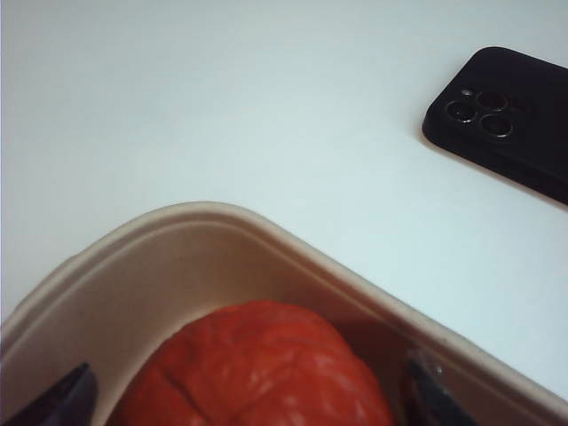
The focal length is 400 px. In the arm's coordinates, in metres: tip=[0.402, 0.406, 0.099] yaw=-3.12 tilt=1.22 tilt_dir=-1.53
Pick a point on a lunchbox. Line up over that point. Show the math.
Lunchbox: pixel (190, 259)
Spot straight below the gripper: (273, 421)
Error right in the image ≈ -0.029 m
Error up in the image ≈ 0.047 m
Image right, in the arm's axes = (cos(yaw), sin(yaw)) = (cos(-3.12), sin(-3.12)) = (-1.000, -0.022)
Image up, in the arm's axes = (-sin(yaw), cos(yaw)) = (0.022, -1.000)
Move = error right × image right + error up × image up = -0.029 × (-1.000, -0.022) + 0.047 × (0.022, -1.000) = (0.030, -0.046) m
Target = tip + move = (0.402, 0.406) + (0.030, -0.046) = (0.432, 0.360) m
Distance to move = √(0.030² + (-0.046)²) = 0.055 m
Lined up to begin with (within 0.02 m)? 0.055 ≥ 0.02, so no
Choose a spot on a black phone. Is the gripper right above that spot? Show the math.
Black phone: pixel (500, 115)
Spot straight below the gripper: (273, 421)
Error right in the image ≈ 0.110 m
Error up in the image ≈ 0.136 m
Image right, in the arm's axes = (cos(yaw), sin(yaw)) = (cos(-3.12), sin(-3.12)) = (-1.000, -0.022)
Image up, in the arm's axes = (-sin(yaw), cos(yaw)) = (0.022, -1.000)
Move = error right × image right + error up × image up = 0.110 × (-1.000, -0.022) + 0.136 × (0.022, -1.000) = (-0.107, -0.138) m
Target = tip + move = (0.402, 0.406) + (-0.107, -0.138) = (0.295, 0.268) m
Distance to move = √((-0.107)² + (-0.138)²) = 0.175 m
Lined up (within 0.02 m)? 0.175 ≥ 0.02, so no
